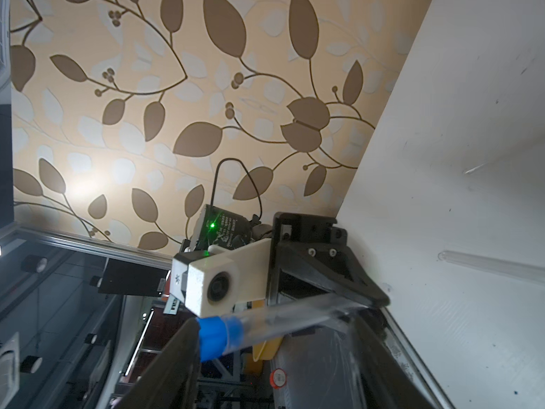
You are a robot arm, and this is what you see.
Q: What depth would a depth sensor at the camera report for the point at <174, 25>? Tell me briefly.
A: It's 56.3 cm away.
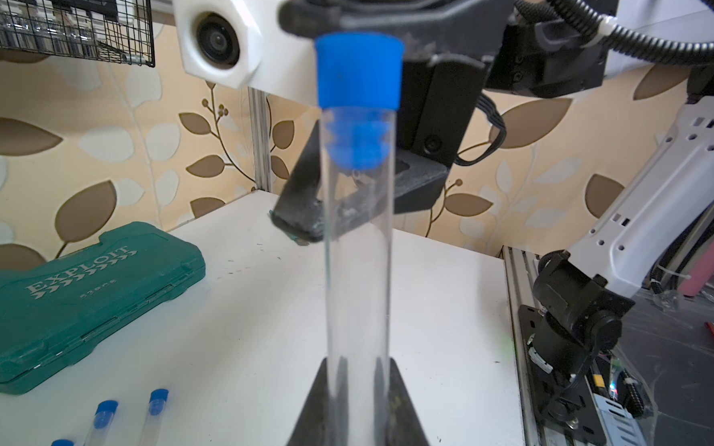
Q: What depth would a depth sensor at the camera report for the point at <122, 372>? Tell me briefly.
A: It's 32.9 cm away.
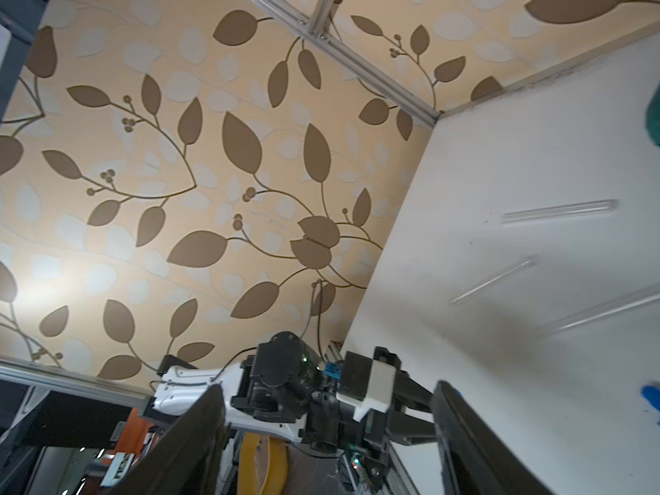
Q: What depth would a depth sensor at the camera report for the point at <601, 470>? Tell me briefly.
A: It's 28.7 cm away.
